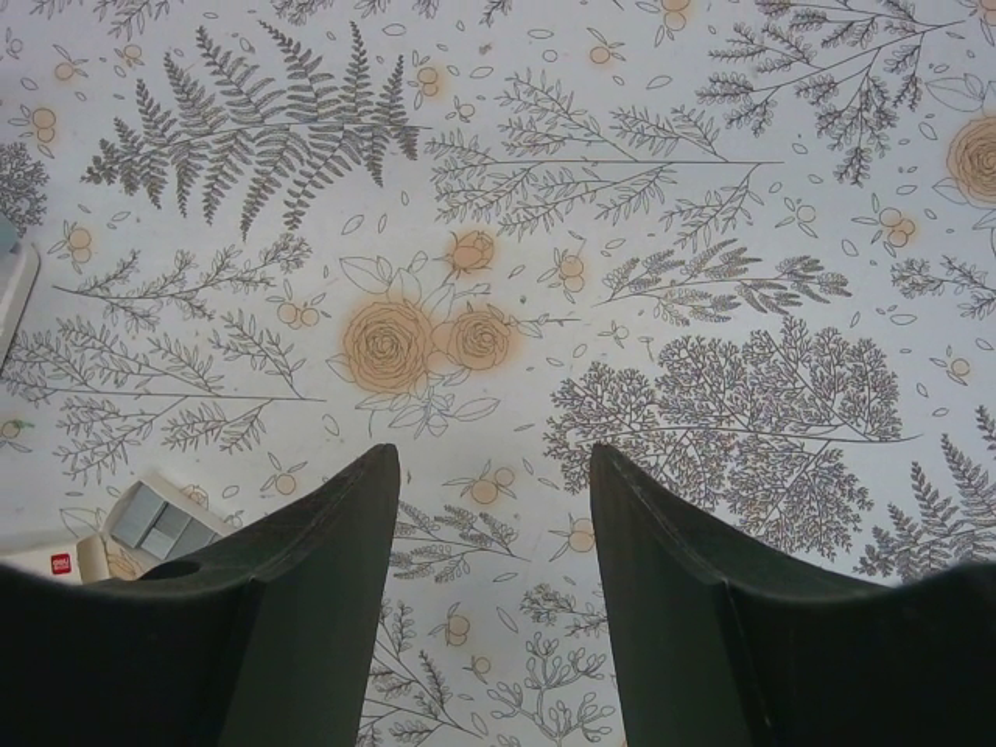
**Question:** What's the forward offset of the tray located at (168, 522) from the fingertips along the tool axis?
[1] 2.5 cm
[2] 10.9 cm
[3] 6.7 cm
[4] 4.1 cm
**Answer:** [4]

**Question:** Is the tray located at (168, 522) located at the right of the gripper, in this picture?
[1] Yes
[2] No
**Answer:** [2]

